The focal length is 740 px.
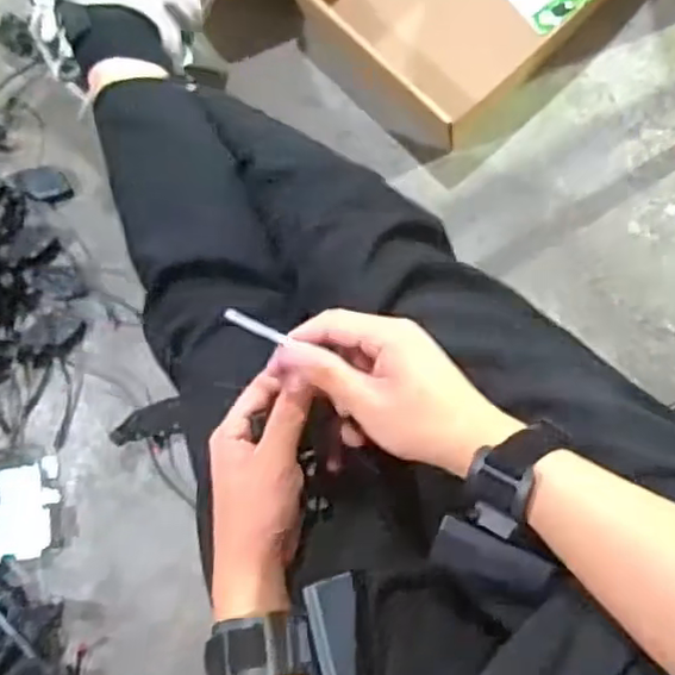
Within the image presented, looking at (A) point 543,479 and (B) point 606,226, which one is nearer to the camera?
(A) point 543,479

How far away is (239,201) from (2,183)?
454 mm

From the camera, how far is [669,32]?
0.85 meters

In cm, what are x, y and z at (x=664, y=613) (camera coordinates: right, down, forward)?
(16.2, 13.6, 34.5)

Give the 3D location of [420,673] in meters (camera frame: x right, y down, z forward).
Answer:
(0.052, 0.194, 0.433)

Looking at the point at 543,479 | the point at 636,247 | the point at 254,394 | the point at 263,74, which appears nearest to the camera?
the point at 543,479

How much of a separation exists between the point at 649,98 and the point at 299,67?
43.3 centimetres

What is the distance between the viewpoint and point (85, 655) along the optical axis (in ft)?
2.97

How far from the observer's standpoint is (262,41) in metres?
0.93

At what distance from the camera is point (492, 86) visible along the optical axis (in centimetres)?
84.9

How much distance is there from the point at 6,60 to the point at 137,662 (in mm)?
734

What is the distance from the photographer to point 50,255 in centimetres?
95.6

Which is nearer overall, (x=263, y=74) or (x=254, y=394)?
(x=254, y=394)

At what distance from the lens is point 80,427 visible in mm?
942

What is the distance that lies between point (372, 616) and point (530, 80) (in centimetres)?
66.1

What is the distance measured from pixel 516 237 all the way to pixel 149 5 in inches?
17.91

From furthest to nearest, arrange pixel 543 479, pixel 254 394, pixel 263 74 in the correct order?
pixel 263 74, pixel 254 394, pixel 543 479

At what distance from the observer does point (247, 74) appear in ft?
3.08

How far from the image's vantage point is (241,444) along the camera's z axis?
1.537 ft

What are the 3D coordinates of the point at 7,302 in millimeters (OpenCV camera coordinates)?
(-368, -43, 943)

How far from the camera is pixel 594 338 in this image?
80.3 centimetres

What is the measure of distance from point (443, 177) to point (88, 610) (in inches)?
25.34

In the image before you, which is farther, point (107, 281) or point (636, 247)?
point (107, 281)
